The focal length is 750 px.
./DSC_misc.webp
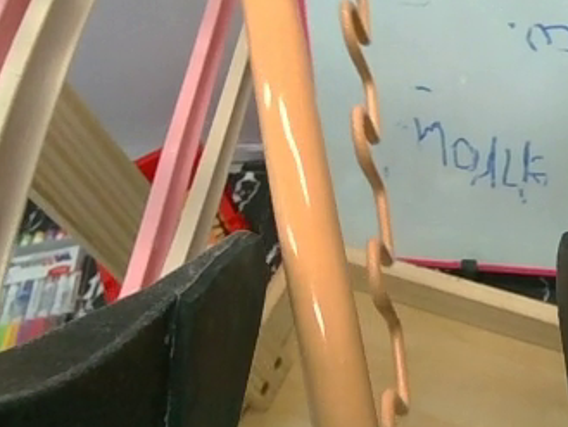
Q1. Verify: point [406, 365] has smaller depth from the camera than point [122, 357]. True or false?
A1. false

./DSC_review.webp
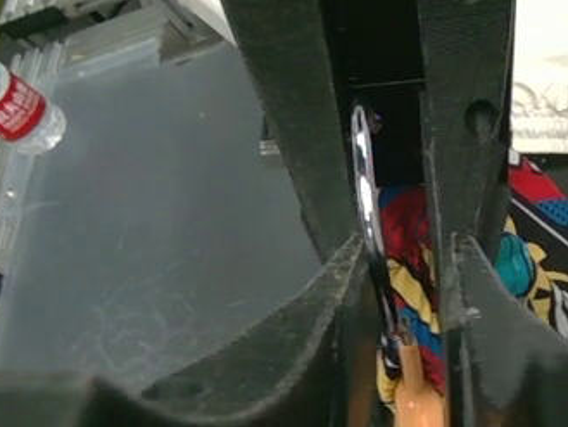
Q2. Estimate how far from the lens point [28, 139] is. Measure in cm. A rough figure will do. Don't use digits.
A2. eighty-nine centimetres

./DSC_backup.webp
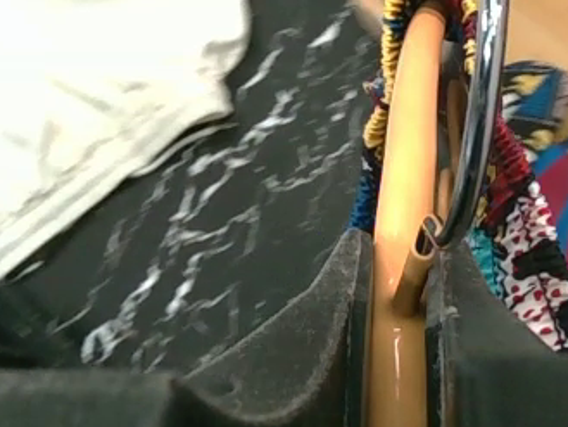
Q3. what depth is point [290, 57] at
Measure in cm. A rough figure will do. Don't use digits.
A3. seventy centimetres

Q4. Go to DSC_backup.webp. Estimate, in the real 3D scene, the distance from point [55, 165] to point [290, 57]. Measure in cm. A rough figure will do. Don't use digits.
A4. twenty-two centimetres

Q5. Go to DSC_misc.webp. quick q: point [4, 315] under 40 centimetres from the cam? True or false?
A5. false

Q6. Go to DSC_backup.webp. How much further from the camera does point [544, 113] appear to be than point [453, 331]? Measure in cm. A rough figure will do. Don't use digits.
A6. forty-four centimetres

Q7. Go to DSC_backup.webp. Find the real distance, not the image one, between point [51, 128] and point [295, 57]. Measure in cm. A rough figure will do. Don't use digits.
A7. twenty-two centimetres

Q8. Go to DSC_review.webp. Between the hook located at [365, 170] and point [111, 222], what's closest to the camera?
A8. the hook located at [365, 170]

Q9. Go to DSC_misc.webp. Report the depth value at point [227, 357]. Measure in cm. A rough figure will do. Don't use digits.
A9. thirteen centimetres

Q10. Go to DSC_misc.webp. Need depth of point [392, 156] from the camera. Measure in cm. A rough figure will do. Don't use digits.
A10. sixty-two centimetres

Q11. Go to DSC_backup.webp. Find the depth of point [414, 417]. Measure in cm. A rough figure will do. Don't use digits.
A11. eleven centimetres

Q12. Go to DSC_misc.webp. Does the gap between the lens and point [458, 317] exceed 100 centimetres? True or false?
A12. false

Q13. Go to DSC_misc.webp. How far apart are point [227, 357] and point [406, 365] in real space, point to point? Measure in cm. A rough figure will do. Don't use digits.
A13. fifty centimetres

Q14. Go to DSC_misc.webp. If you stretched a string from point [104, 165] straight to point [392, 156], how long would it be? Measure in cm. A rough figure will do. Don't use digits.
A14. twenty-eight centimetres

